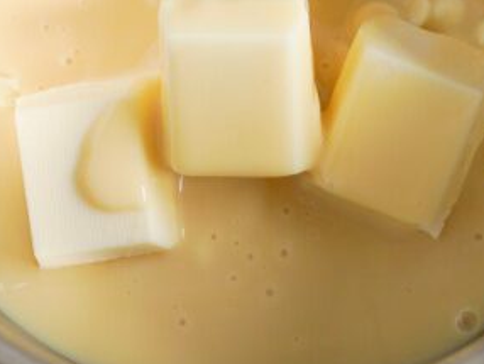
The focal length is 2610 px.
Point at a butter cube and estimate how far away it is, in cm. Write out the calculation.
Position in the image: (407, 121)
Edges: (383, 212), (429, 34)
Size in pixels = √((429 - 383)² + (212 - 34)²) = 184 px
Physical size ≈ 4.0 cm
Distance = focal length × physical size / size in pixels = 2610 × 4.0 / 184 = 56.7 cm
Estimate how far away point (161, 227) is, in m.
0.582
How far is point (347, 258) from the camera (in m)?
0.591
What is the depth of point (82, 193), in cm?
57.7
